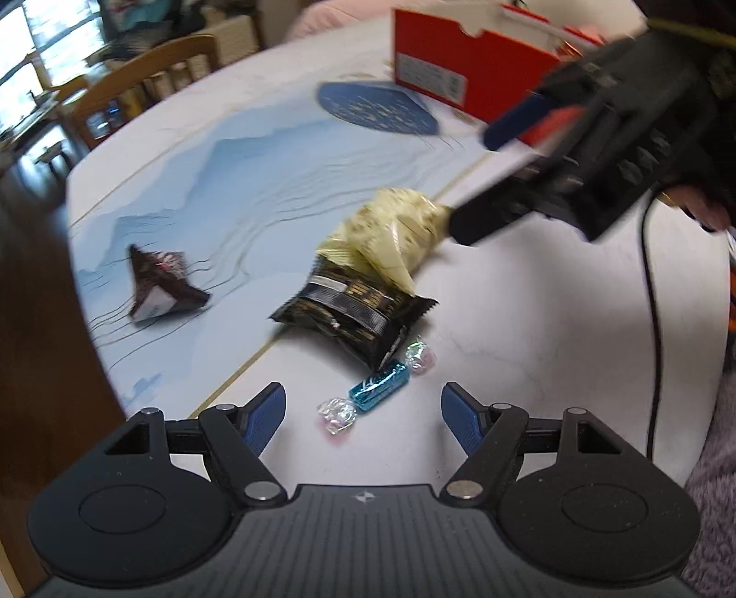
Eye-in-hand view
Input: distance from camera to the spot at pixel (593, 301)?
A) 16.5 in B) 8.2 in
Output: B) 8.2 in
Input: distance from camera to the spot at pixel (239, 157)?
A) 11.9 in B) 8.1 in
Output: A) 11.9 in
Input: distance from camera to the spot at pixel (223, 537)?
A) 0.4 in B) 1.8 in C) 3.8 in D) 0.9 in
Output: B) 1.8 in
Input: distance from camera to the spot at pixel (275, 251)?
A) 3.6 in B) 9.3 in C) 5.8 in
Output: B) 9.3 in
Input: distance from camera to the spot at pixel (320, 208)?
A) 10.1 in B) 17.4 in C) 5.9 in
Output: A) 10.1 in
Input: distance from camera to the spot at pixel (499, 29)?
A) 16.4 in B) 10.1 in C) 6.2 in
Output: A) 16.4 in
